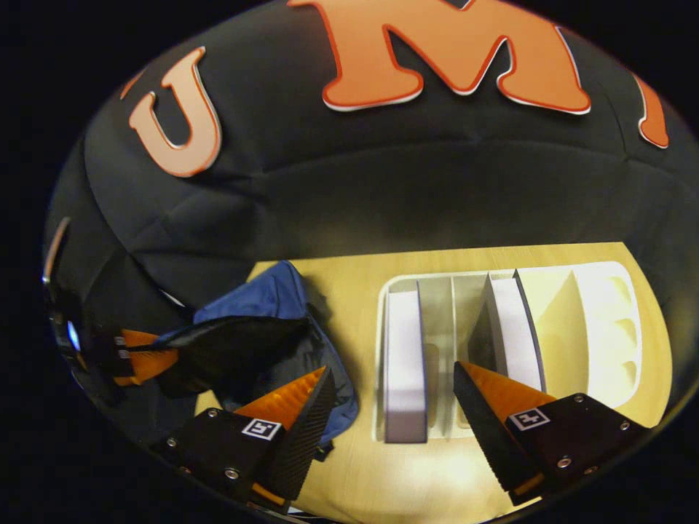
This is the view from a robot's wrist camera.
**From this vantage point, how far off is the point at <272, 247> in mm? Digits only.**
526

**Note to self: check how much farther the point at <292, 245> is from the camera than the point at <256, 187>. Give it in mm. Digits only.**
159

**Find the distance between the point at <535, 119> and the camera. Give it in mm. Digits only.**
167

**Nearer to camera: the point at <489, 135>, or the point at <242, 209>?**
point at <489, 135>

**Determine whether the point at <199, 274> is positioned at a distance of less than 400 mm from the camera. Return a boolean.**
False

